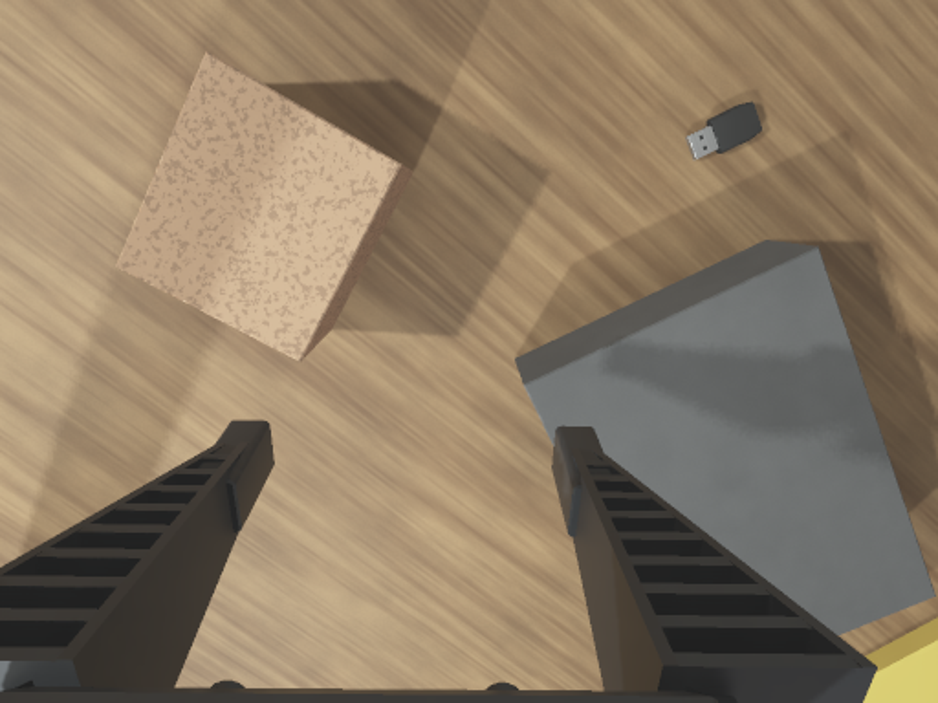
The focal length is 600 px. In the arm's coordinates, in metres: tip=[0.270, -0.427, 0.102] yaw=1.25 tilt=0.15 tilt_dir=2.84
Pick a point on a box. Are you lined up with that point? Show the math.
Box: pixel (261, 211)
Going straight down, the gripper lands at: (436, 323)
Error right in the picture ≈ -0.068 m
Error up in the picture ≈ 0.058 m
Picture right, in the arm's axes = (cos(yaw), sin(yaw)) = (cos(1.25), sin(1.25)) = (0.315, 0.949)
Picture up, in the arm's axes = (-sin(yaw), cos(yaw)) = (-0.949, 0.315)
Move = error right × picture right + error up × picture up = -0.068 × (0.315, 0.949) + 0.058 × (-0.949, 0.315) = (-0.076, -0.046) m
New position = tip + move = (0.270, -0.427) + (-0.076, -0.046) = (0.194, -0.473) m
Length of the move = √((-0.076)² + (-0.046)²) = 0.089 m
Lined up (within 0.02 m)? 0.089 ≥ 0.02, so no
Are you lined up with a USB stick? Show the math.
USB stick: pixel (726, 130)
Going straight down, the gripper lands at: (436, 323)
Error right in the picture ≈ 0.139 m
Error up in the picture ≈ 0.100 m
Picture right, in the arm's axes = (cos(yaw), sin(yaw)) = (cos(1.25), sin(1.25)) = (0.315, 0.949)
Picture up, in the arm's axes = (-sin(yaw), cos(yaw)) = (-0.949, 0.315)
Move = error right × picture right + error up × picture up = 0.139 × (0.315, 0.949) + 0.100 × (-0.949, 0.315) = (-0.051, 0.163) m
New position = tip + move = (0.270, -0.427) + (-0.051, 0.163) = (0.219, -0.264) m
Length of the move = √((-0.051)² + 0.163²) = 0.171 m
Lined up (within 0.02 m)? 0.171 ≥ 0.02, so no
